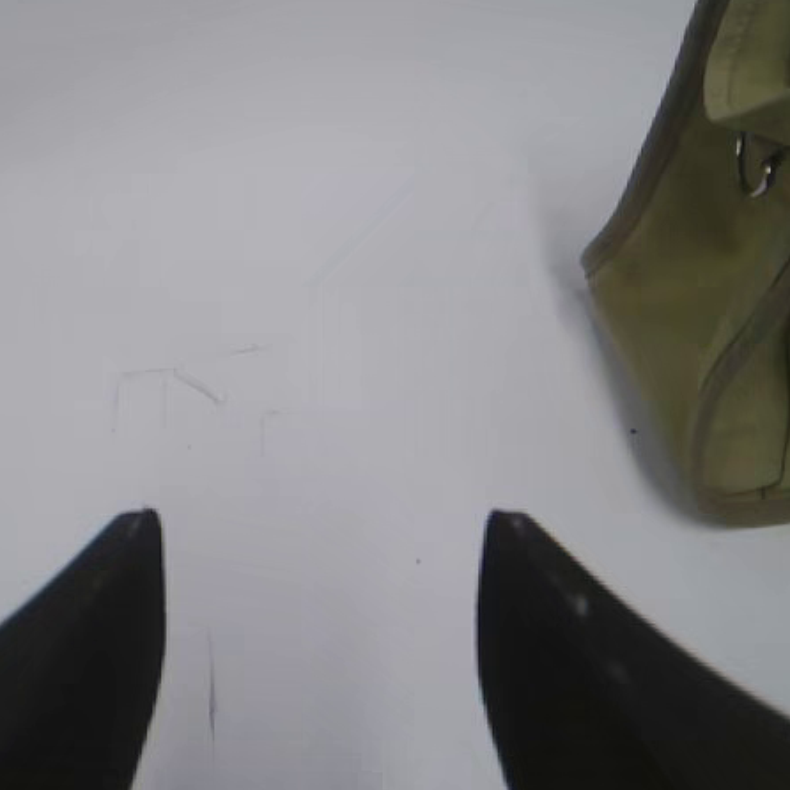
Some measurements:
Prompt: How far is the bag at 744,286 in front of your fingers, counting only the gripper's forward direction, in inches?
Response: 8.4 inches.

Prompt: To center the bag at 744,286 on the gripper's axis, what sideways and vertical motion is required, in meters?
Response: 0.160 meters to the right and 0.021 meters down.

